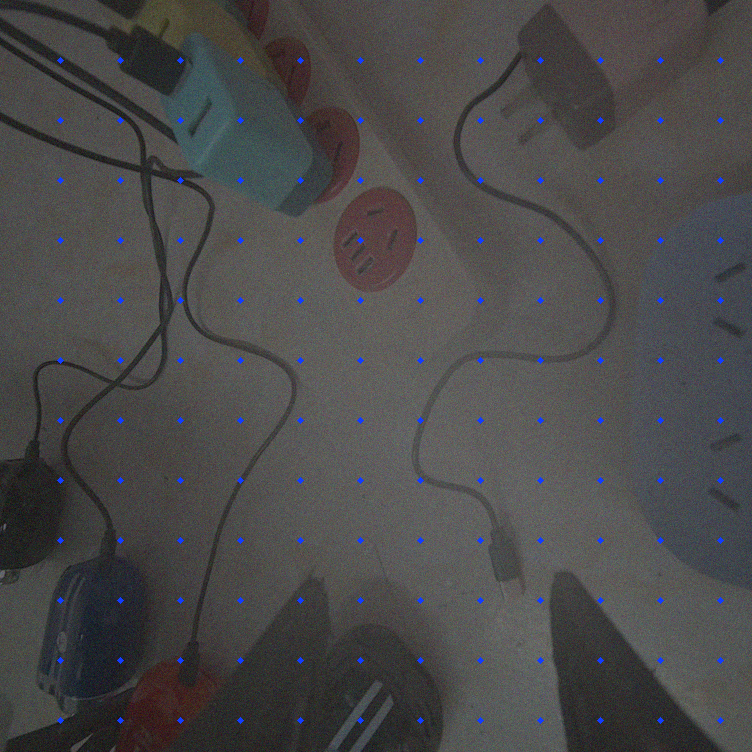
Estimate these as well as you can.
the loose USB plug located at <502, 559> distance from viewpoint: 15.6cm
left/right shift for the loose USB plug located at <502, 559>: 2.3cm right
